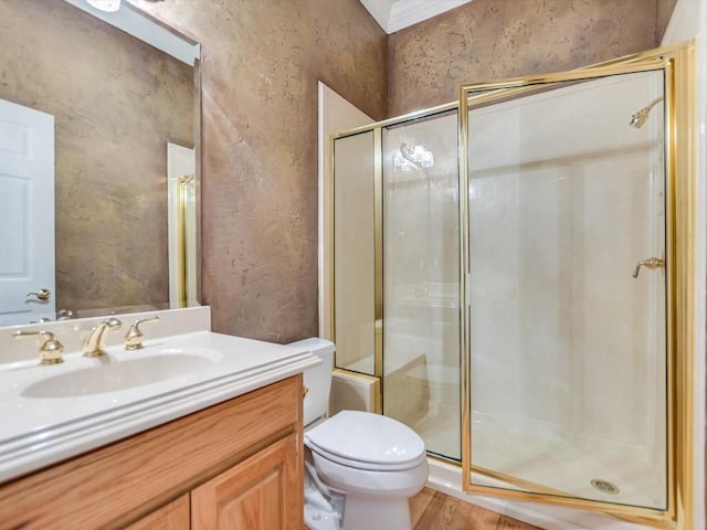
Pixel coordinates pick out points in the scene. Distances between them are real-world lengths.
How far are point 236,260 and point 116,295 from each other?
0.43m

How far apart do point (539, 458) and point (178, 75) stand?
2.26 m

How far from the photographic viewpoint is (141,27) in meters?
1.10

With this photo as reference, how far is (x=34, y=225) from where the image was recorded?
896mm

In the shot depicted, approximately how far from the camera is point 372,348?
202 cm

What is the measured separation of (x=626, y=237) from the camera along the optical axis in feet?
5.80

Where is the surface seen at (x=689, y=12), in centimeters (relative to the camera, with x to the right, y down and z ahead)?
(114, -86, 117)

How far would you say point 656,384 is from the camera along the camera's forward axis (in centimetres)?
163

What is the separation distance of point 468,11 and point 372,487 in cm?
257

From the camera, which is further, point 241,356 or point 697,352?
point 697,352

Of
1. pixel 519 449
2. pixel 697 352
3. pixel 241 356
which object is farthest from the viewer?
pixel 519 449

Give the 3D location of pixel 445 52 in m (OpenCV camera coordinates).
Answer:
(0.59, -1.35, 2.20)

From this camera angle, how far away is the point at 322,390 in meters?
1.44

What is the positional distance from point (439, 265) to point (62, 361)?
1.77 meters

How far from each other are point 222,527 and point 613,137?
2.28 meters

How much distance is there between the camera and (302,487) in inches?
34.3

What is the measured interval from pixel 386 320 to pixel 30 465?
173cm

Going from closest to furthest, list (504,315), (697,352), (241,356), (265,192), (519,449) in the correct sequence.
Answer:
(241,356) → (697,352) → (265,192) → (519,449) → (504,315)

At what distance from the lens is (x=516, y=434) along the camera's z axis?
1.92 meters

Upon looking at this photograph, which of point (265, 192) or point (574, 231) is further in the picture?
point (574, 231)

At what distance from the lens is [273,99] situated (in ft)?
4.99

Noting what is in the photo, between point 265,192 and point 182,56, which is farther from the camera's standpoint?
point 265,192

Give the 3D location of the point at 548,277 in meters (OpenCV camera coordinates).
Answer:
(1.12, 0.07, 1.98)
